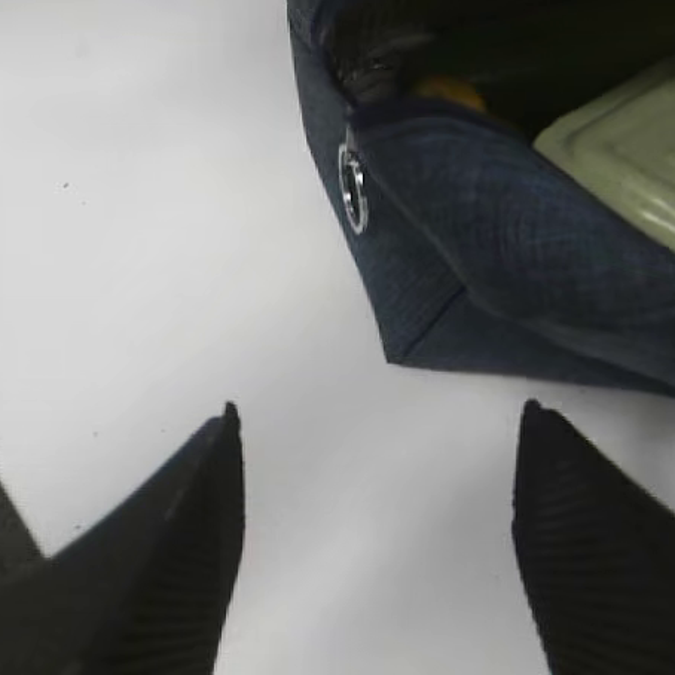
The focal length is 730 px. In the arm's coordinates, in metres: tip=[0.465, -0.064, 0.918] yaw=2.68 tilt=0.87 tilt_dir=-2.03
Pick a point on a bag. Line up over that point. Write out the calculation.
Bag: at (497, 269)
Spot straight below the gripper: (374, 545)
Gap right in the image ≈ 0.024 m
Gap up in the image ≈ 0.037 m
Image right, in the arm's axes = (cos(yaw), sin(yaw)) = (cos(2.68), sin(2.68)) = (-0.895, 0.445)
Image up, in the arm's axes = (-sin(yaw), cos(yaw)) = (-0.445, -0.895)
Move = gap right × image right + gap up × image up = 0.024 × (-0.895, 0.445) + 0.037 × (-0.445, -0.895) = (-0.038, -0.022) m
Goal = tip + move = (0.465, -0.064) + (-0.038, -0.022) = (0.427, -0.086) m
Length of the move = √((-0.038)² + (-0.022)²) = 0.044 m
Lined up before the move (within 0.02 m)? 0.044 ≥ 0.02, so no
